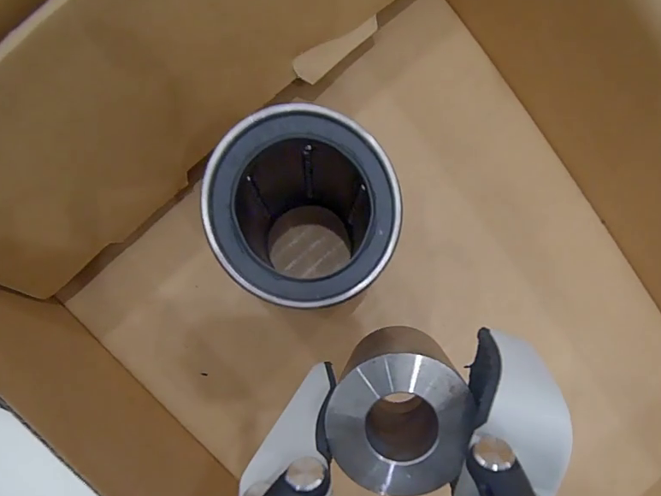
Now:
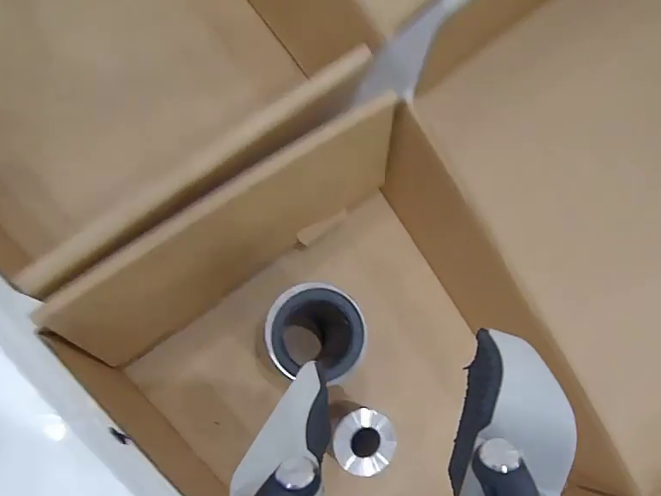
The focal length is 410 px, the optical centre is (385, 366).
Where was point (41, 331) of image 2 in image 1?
out of view
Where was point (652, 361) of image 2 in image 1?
out of view
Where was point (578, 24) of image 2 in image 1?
out of view
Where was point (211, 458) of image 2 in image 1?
[201, 426]
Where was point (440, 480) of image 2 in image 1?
hidden
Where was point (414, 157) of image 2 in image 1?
out of view
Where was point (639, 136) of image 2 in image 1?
out of view
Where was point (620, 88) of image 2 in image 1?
out of view
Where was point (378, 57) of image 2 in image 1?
out of view
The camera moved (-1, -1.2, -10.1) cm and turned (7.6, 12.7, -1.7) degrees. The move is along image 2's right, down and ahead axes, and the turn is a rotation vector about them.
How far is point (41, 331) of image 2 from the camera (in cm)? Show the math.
In image 1: out of view, so can't triangulate
Depth: about 16.8 cm
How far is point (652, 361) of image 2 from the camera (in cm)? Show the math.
In image 1: out of view, so can't triangulate
Depth: about 24.1 cm
